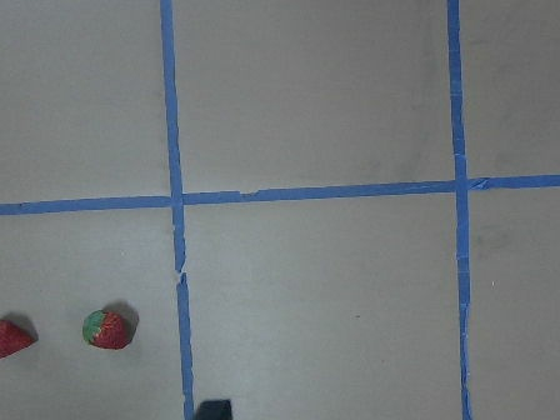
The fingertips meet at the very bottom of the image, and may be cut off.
How far does the hand have to reach forward to get level with the red strawberry near (x=3, y=338)? Round it. Answer: 31 cm
Sideways adjustment for the red strawberry near (x=3, y=338)? Round it. Answer: 31 cm left
